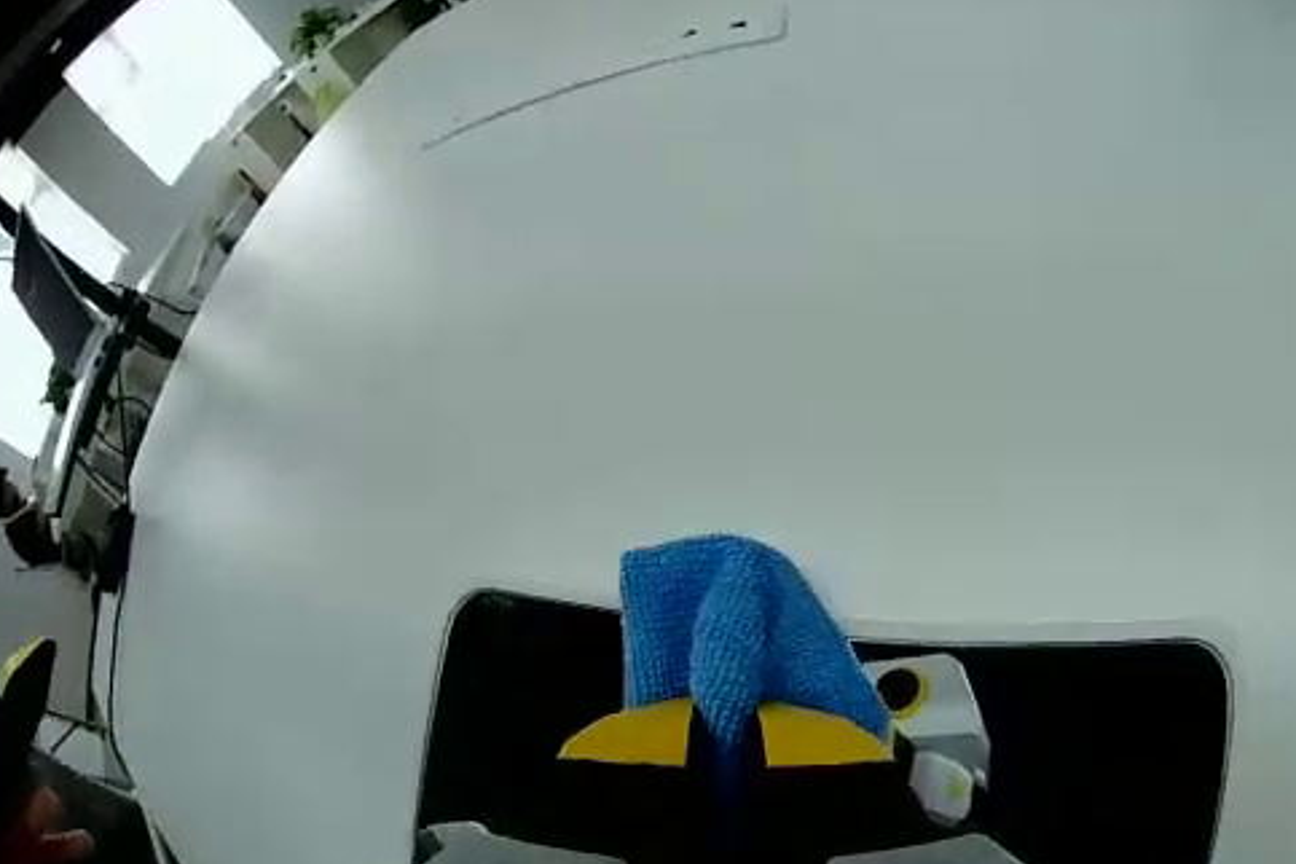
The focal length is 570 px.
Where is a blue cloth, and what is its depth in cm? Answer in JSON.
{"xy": [725, 623], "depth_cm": 10.6}
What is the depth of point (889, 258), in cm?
17.2
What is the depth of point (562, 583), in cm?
16.1
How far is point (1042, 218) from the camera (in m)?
0.159
